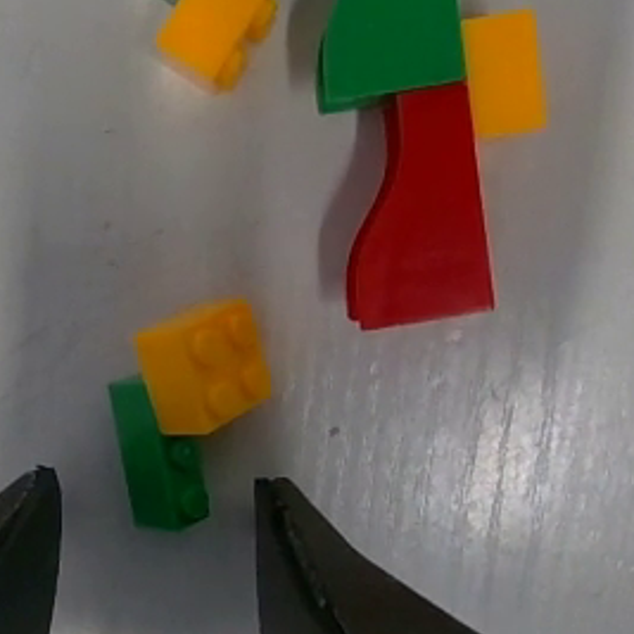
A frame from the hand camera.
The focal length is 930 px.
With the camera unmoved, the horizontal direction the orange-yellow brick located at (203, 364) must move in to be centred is right.
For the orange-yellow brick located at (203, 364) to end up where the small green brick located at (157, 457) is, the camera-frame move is 0.3in left, 0.6in down and 0.3in forward.
